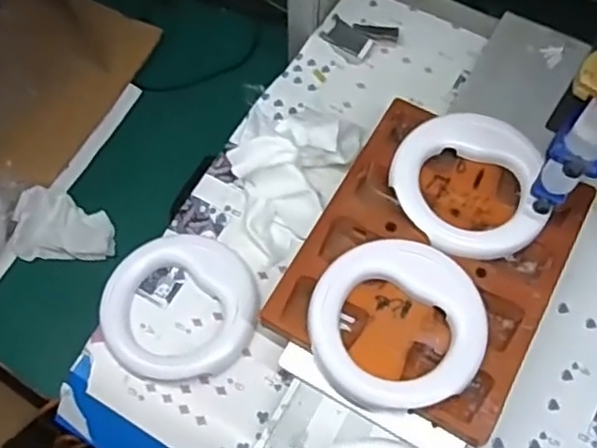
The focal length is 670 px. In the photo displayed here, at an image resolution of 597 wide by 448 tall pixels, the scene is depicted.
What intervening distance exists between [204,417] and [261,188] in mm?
211

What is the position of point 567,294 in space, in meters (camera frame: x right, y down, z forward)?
(0.238, 0.062, 0.597)

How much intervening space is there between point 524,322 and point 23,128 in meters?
0.649

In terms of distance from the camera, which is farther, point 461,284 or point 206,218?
point 206,218

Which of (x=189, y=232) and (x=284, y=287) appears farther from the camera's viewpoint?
(x=189, y=232)

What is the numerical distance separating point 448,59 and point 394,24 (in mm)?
73

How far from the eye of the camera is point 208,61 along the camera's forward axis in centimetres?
91.8

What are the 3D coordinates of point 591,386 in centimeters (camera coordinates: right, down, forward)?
(24.3, 13.4, 55.8)

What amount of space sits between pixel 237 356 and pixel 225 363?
0.012m

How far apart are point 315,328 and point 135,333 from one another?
0.168 meters

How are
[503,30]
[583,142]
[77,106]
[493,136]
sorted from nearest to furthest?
[583,142] → [493,136] → [503,30] → [77,106]

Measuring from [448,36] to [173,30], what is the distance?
393 millimetres

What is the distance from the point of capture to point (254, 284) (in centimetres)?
57.9

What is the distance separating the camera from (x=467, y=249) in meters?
0.541

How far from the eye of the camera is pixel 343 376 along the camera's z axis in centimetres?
50.4

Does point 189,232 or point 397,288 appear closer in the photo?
point 397,288

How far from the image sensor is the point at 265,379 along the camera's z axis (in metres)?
0.560

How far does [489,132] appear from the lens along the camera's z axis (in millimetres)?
582

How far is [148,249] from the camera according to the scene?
1.951ft

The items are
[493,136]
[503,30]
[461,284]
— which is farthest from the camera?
[503,30]

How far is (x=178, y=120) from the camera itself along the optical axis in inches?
34.50

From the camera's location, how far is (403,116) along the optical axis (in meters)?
0.603

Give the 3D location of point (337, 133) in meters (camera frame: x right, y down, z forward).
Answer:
(0.036, -0.084, 0.616)
